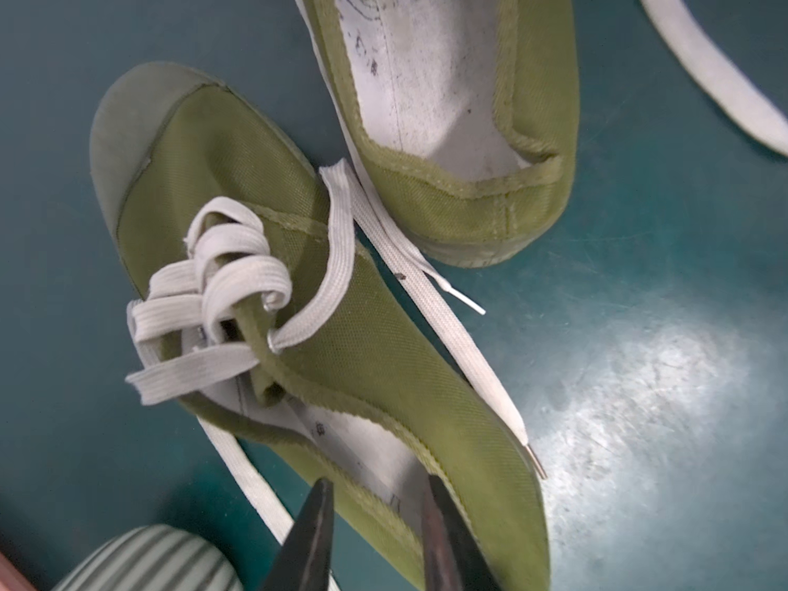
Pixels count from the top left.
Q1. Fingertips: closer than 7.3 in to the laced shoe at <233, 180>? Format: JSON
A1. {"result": true}

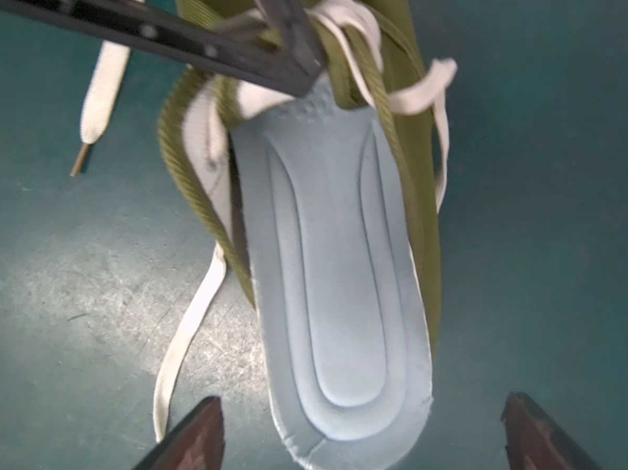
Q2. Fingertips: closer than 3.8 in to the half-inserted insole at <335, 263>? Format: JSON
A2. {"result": true}

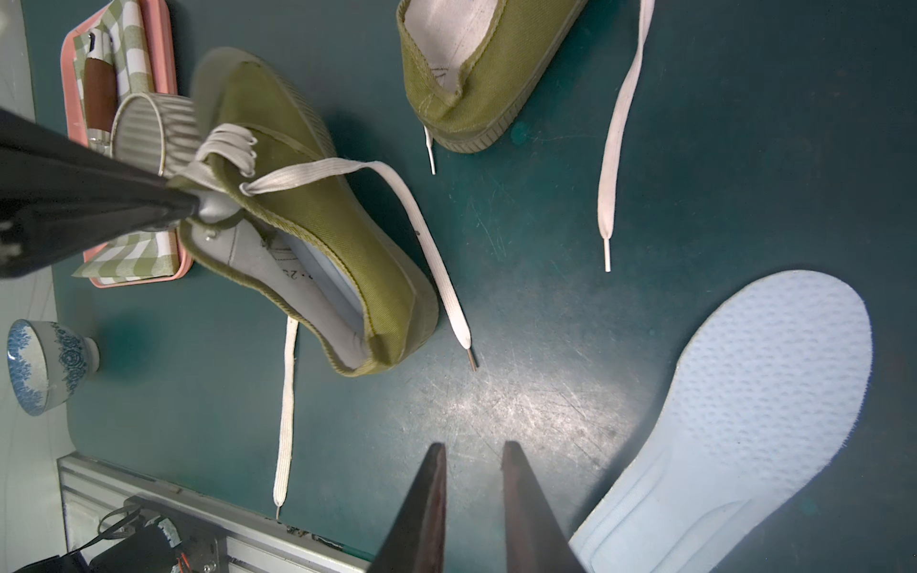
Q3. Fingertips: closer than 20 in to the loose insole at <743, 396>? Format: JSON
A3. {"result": true}

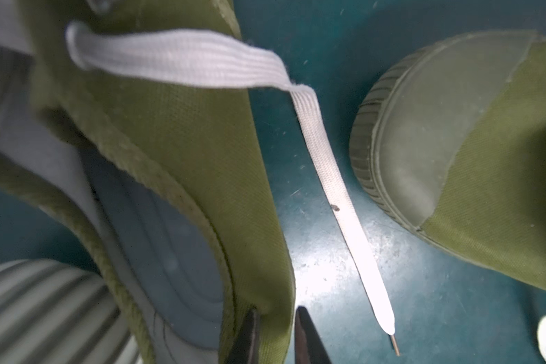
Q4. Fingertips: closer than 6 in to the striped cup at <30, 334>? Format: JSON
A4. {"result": true}

